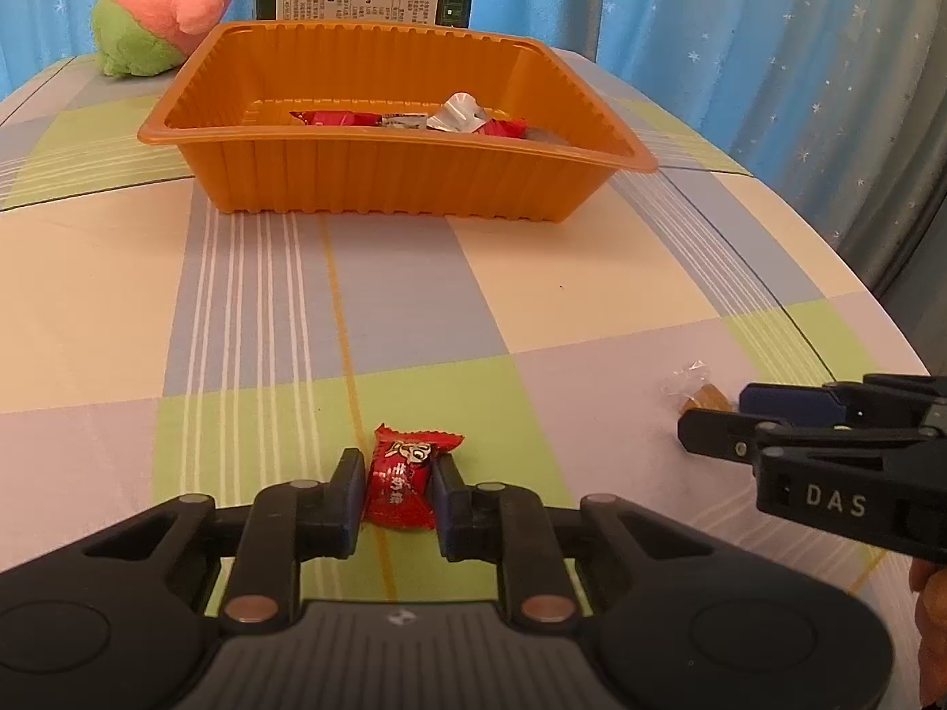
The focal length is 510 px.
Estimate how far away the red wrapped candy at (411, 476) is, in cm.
16.5
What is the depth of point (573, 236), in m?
0.289
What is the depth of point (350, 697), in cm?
4.5
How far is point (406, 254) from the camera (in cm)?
25.8
